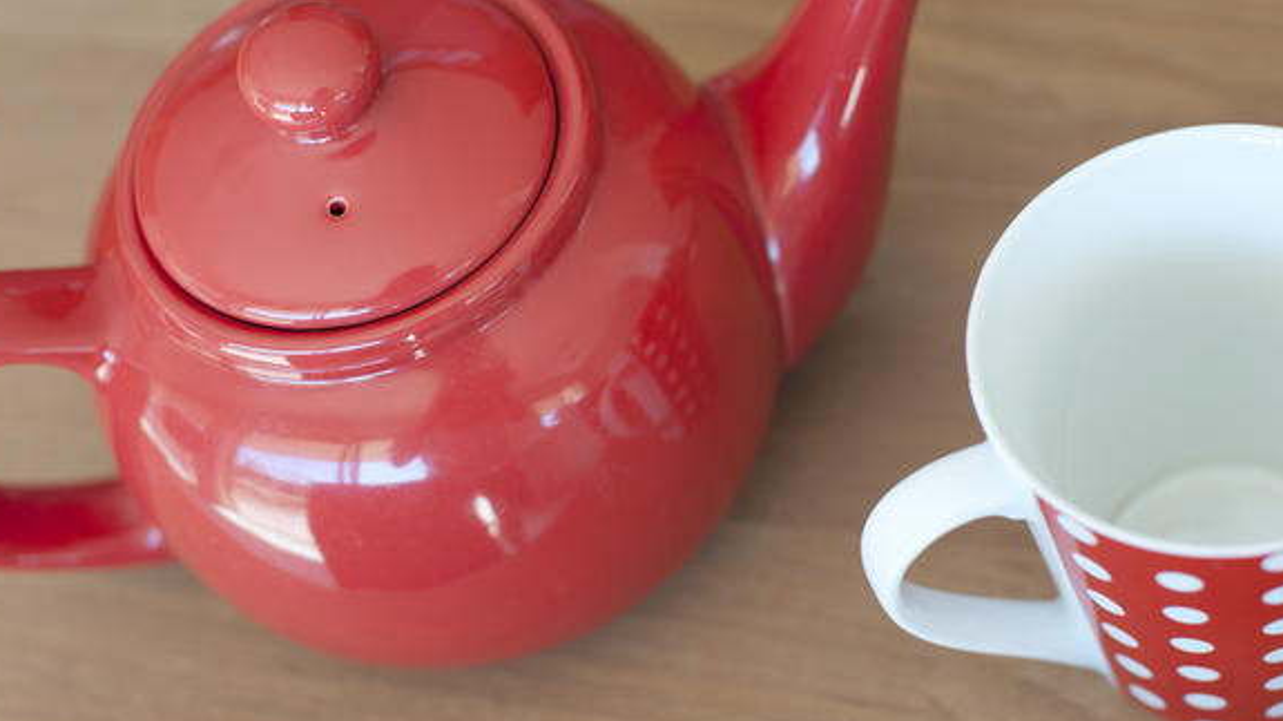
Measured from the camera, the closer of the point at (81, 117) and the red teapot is the red teapot.
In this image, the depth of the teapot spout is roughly 50 cm.
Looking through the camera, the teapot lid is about 46 cm away.
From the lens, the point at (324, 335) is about 45 cm away.
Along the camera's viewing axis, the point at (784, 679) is 52 cm out.
